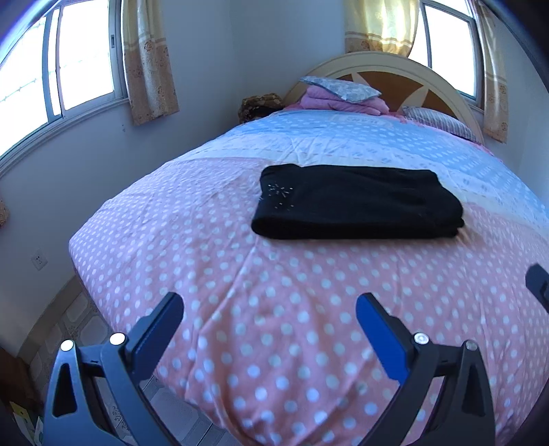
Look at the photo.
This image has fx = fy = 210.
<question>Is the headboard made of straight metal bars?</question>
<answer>No, the headboard is a curved arch that looks like wood.</answer>
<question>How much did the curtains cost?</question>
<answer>The photo gives no way to tell what the curtains cost.</answer>
<question>What's the as-the-crow-flies distance from the bedspread at (275, 309) to the point at (357, 204)?</question>
<answer>Around 0.160 m.</answer>
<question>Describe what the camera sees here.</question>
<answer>This is a bedroom with a large bed under a dotted pink and blue cover, with a folded black cloth item lying on top. Behind it are a curved wooden headboard, pillows and folded bedding, with curtained windows on the walls. Dark gripper fingers show along the lower edge and right side of the view.</answer>
